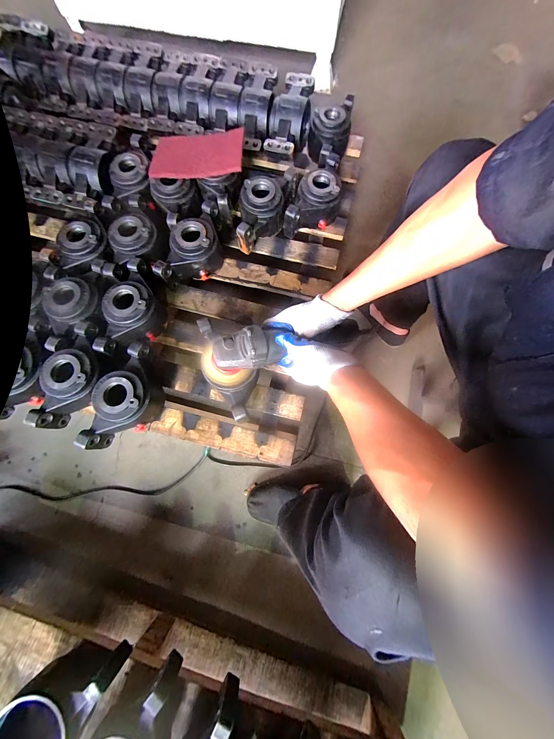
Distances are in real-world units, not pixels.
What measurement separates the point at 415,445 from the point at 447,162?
1.134 feet

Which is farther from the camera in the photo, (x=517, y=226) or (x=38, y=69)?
(x=38, y=69)

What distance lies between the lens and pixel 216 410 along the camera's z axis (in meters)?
0.702

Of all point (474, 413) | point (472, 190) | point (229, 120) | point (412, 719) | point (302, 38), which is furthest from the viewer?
point (302, 38)

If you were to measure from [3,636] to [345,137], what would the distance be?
4.374 feet

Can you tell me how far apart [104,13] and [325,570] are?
1727 mm

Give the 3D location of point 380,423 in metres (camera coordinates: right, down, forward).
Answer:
(0.101, 0.053, 0.254)

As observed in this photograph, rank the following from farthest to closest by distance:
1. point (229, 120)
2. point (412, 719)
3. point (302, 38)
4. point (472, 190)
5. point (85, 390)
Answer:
point (302, 38), point (229, 120), point (412, 719), point (85, 390), point (472, 190)

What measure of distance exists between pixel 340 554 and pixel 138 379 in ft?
1.545

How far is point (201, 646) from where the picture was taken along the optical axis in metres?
0.561

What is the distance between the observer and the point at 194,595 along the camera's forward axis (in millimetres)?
601

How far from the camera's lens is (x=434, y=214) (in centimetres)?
29.3

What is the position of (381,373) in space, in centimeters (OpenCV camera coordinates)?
(29.9, 1.2, 74.5)

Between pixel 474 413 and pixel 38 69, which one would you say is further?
pixel 38 69

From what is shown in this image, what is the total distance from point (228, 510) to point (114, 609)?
0.313 metres

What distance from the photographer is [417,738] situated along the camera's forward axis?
1.823 feet

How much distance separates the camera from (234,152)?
0.624 m

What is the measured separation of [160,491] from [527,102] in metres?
1.838

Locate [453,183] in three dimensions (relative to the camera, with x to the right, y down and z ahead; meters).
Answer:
(0.188, -0.197, 0.276)

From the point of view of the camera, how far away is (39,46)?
741 mm

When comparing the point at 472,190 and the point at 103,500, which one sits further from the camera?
the point at 103,500

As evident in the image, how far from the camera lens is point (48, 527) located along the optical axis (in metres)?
0.627

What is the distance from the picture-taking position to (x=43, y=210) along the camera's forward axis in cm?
71.7
